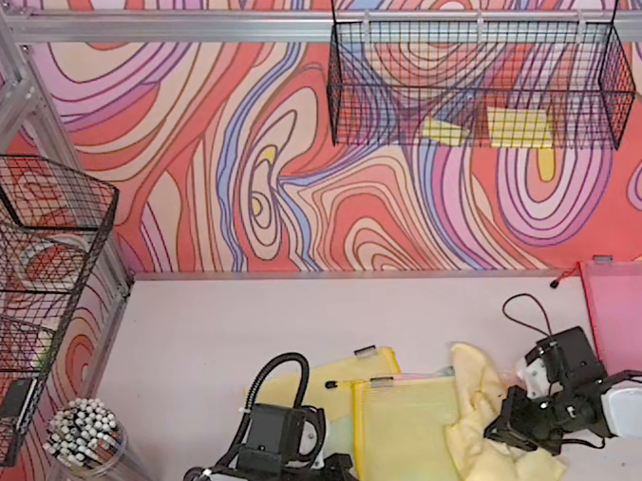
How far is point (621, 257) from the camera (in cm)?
126.0
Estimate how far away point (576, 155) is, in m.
1.099
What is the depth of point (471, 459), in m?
0.972
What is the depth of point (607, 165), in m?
1.117
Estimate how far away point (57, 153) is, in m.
1.037
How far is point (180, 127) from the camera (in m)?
1.045
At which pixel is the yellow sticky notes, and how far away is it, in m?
(510, 131), 0.845 m
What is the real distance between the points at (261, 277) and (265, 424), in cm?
55.6
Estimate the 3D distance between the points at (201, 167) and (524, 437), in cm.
65.3
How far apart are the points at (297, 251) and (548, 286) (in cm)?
44.6
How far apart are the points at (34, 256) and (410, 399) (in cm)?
54.0
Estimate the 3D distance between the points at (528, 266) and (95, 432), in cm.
77.1
